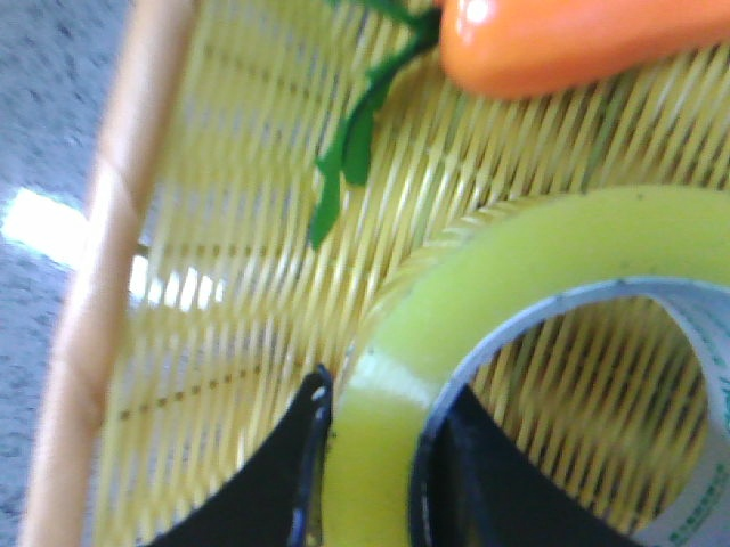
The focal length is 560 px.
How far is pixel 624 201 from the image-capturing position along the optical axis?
0.09 metres

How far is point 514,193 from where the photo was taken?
0.589 ft

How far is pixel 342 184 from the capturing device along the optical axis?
178 mm

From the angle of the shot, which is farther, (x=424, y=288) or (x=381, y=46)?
(x=381, y=46)

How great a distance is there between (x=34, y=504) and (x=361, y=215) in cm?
11.5

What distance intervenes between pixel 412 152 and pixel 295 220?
0.143ft

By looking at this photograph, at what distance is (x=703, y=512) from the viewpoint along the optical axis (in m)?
0.14

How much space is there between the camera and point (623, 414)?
185 millimetres

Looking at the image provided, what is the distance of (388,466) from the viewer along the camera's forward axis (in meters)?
0.09

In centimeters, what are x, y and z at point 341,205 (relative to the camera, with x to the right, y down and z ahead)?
(-0.9, -1.8, 17.9)

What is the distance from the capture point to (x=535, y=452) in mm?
188

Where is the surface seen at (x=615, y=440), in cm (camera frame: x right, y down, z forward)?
(8.1, 5.9, 18.6)

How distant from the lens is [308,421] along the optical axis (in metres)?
0.09

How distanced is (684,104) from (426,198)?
0.280 ft

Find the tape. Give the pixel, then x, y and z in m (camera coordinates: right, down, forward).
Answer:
[479,308], at (0.017, 0.007, 0.088)

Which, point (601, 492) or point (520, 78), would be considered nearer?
point (520, 78)

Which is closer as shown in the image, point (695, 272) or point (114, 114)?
point (695, 272)
